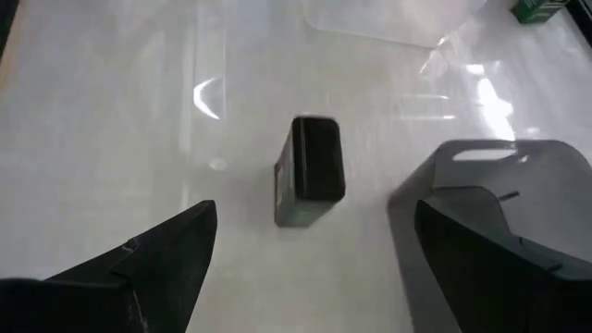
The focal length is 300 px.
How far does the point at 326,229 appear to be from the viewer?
0.26m

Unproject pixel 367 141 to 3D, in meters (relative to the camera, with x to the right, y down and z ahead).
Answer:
(0.074, -0.025, 0.300)

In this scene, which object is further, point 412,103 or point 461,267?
point 412,103

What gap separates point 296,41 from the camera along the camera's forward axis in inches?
13.15

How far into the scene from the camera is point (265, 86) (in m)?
0.30

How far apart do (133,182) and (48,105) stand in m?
0.10

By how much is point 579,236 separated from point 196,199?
302mm

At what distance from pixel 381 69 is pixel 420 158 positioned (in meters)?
0.11

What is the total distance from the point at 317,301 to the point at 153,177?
165mm

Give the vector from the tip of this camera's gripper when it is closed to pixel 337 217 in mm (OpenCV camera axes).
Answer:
(28, 26, 152)

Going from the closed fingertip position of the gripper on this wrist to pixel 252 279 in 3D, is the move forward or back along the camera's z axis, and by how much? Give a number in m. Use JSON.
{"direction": "forward", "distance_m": 0.119}

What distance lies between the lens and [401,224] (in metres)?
0.27

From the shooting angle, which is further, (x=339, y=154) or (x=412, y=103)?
(x=412, y=103)

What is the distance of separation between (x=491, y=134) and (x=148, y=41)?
15.03 inches

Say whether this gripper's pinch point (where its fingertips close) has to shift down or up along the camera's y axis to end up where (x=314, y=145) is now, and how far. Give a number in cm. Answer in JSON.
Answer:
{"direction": "up", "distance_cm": 3.1}

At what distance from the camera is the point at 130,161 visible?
24.6cm

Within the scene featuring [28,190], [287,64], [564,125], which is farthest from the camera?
[564,125]

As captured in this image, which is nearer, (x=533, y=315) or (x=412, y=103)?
(x=533, y=315)

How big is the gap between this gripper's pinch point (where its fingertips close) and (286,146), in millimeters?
108

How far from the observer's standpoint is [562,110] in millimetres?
377

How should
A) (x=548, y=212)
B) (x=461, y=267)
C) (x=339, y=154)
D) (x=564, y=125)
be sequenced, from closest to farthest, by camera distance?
(x=461, y=267), (x=339, y=154), (x=548, y=212), (x=564, y=125)

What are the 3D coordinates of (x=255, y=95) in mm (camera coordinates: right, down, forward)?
(-37, -69, 295)

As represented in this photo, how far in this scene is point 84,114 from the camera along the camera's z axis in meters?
0.25

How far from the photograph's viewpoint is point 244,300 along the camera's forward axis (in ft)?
0.73

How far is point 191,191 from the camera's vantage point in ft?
0.81

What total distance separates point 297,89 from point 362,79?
77 millimetres

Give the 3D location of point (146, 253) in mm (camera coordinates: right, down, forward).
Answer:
(-33, 20, 67)
